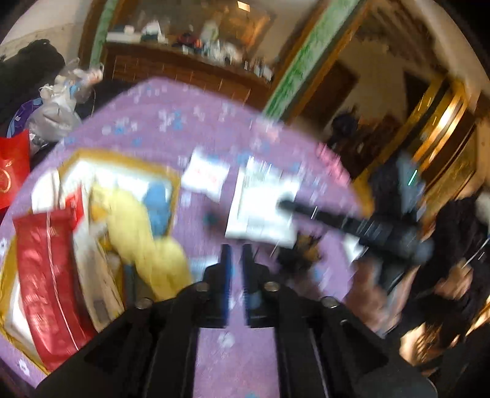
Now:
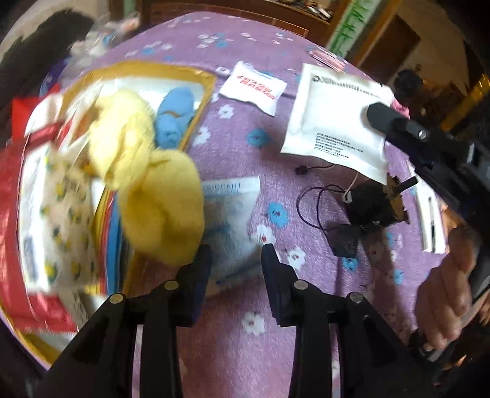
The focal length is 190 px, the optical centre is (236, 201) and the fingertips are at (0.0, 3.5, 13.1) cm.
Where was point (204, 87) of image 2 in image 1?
[173, 183]
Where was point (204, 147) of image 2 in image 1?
[174, 232]
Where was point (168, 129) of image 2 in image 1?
[155, 222]
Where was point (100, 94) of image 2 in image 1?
[96, 181]
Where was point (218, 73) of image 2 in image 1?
[179, 165]
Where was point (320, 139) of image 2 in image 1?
[250, 223]
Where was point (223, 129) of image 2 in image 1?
[185, 216]
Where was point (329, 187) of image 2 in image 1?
[260, 251]
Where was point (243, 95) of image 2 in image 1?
[197, 184]
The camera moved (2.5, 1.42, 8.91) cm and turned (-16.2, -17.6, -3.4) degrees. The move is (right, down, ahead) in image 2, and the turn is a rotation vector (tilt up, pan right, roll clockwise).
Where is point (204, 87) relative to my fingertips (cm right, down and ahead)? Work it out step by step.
Same point in image 1: (173, 183)
Lens distortion: too large to triangulate
Estimated depth ≈ 16.0 cm
Right of the camera ≈ -3.1 cm
Down from the camera ≈ -11.2 cm
From the fingertips = (right, down, depth) - fingertips = (-3.1, -11.2, 16.0) - (0.0, 3.5, 13.1) = (-3.1, -14.7, 2.9) cm
Between the fingers? no
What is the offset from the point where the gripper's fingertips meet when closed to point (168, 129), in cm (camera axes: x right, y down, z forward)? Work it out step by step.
Same point in image 1: (155, 222)
Lens distortion: noticeable, but triangulation still works here
Without the rotation = (155, 222) rotated by (16.2, 17.6, 3.4) degrees = (218, 165)
Disparity in x = 218 - 168 = 50 px
Pixels from centre = 218 - 236 = -18 px
Depth = (focal length · move right - pixels from centre · move ahead) / disparity = (190 · 2.5 - (-18) · 8.91) / 50 = (475 - (-160.38)) / 50 = 635.38 / 50 = 12.7 cm
Right of the camera ≈ -5.0 cm
Down from the camera ≈ -5.3 cm
From the fingertips = (right, down, depth) - fingertips = (-5.0, -5.3, 12.7) - (0.0, 3.5, 13.1) = (-5.0, -8.8, -0.4) cm
Between the fingers? no
